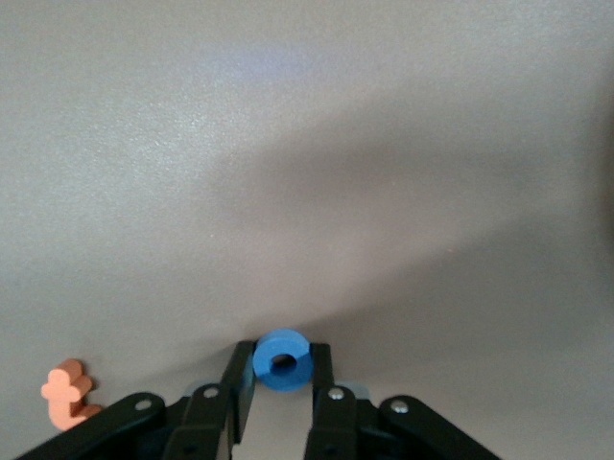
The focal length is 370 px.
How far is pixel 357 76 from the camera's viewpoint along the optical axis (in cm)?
13.4

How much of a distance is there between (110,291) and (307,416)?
0.325 ft

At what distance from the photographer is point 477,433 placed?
0.163 m

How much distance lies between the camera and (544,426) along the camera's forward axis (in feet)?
0.530

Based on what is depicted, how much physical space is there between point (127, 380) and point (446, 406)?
0.457 feet

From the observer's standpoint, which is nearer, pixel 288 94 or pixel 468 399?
pixel 288 94

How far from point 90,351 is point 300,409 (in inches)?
3.69

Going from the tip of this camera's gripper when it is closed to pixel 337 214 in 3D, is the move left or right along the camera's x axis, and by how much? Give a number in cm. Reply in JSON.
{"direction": "right", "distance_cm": 2.2}

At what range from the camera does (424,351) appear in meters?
0.155

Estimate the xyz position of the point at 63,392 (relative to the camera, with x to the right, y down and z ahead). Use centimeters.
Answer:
(-10.2, 6.7, 15.3)

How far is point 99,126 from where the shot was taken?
139mm

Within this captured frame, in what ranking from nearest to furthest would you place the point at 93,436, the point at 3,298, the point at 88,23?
the point at 93,436 < the point at 88,23 < the point at 3,298

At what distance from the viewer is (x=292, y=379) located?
0.480ft

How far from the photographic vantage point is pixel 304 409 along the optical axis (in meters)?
0.161

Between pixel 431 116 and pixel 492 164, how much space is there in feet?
0.098

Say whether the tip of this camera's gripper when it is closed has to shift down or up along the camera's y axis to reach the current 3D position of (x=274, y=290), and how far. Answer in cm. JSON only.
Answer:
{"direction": "up", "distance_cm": 3.6}

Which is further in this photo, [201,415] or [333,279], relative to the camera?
[333,279]

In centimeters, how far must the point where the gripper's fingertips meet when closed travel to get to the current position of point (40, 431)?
11.4

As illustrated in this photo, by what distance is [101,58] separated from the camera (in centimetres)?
13.4

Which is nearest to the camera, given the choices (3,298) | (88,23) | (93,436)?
(93,436)

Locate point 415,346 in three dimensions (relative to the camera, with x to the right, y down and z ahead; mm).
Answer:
(44, 48, 155)

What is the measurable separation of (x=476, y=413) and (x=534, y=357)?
35 mm

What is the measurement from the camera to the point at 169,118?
0.452ft

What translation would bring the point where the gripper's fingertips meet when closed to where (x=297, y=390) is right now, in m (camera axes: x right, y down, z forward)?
(0.006, 0.009, -0.004)

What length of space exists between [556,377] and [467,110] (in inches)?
4.67

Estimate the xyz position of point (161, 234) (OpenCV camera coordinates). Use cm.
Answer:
(-5.8, 0.1, 14.7)

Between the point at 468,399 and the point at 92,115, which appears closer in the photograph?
the point at 92,115
